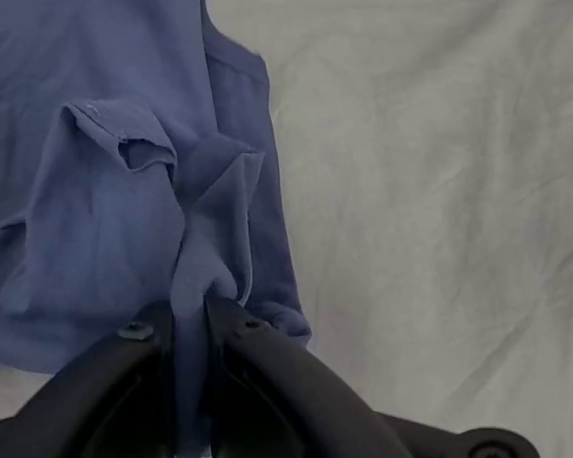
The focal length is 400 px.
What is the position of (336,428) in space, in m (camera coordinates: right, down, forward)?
(0.010, 0.034, 0.065)

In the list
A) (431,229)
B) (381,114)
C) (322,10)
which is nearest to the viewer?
(431,229)

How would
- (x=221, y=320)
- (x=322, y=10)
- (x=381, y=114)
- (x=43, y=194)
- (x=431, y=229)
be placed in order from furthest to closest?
(x=322, y=10) > (x=381, y=114) > (x=431, y=229) > (x=43, y=194) > (x=221, y=320)

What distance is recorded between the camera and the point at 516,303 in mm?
187

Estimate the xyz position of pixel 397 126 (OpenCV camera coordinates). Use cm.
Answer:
(6.5, -5.5, 22.1)

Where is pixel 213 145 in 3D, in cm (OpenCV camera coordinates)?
(-3.2, -3.7, 17.2)

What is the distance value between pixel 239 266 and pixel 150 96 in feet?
0.350

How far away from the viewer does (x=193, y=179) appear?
161 mm

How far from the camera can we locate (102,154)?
0.411ft

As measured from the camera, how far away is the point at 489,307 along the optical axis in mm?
185

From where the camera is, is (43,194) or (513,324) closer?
(43,194)

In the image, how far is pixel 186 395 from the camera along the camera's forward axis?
0.099m

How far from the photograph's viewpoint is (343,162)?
206 mm

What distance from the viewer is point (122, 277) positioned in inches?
4.86

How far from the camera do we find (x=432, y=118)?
0.747 ft

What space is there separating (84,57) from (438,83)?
0.226 m

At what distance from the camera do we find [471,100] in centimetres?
24.0

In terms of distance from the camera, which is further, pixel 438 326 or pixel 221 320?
pixel 438 326

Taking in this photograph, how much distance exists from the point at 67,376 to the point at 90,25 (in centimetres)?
23.0

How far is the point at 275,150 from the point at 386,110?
76mm

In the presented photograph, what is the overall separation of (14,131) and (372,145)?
19.6 cm

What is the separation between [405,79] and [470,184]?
7.9 cm

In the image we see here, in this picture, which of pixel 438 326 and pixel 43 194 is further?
pixel 438 326
